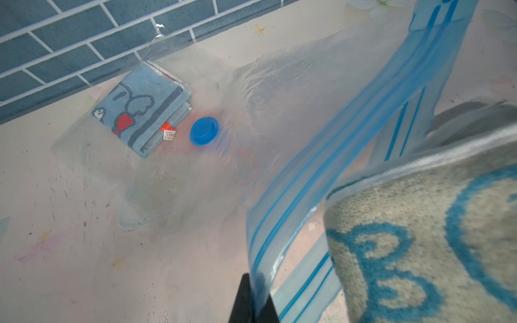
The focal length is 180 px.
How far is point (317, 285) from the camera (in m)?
0.234
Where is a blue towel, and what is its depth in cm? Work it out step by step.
Pixel: (143, 109)
Opposite edges: (116, 136), (174, 76)
Size in the image = √((174 - 116)² + (136 - 76)²) = 83 px
Physical size ≈ 14.7 cm
Distance = focal length × physical size / size in the image = 180 × 14.7 / 83 = 31.9 cm
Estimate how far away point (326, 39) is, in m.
0.352
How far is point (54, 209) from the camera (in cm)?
29.4
